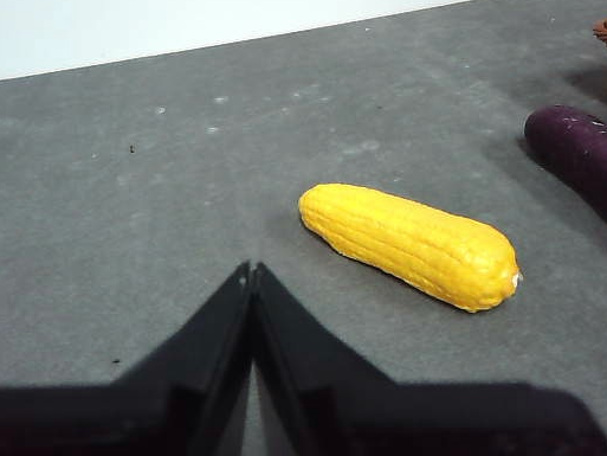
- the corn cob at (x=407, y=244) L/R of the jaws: Right
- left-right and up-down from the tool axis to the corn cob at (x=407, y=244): Right 0.08 m / down 0.06 m
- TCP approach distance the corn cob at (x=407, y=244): 0.14 m
